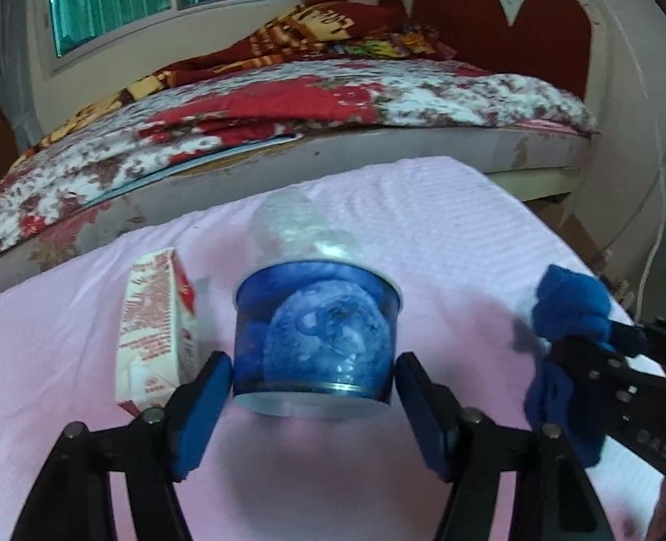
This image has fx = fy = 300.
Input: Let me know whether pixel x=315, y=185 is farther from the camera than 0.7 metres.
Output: No.
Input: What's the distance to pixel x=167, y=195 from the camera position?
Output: About 0.321 metres.
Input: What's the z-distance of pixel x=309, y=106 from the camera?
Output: About 0.341 metres.
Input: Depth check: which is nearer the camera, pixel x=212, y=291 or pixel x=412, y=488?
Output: Pixel x=412, y=488.
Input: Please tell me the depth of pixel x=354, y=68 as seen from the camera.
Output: About 0.617 metres.
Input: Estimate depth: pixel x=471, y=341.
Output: About 0.173 metres.
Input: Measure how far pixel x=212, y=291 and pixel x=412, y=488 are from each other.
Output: About 0.191 metres.
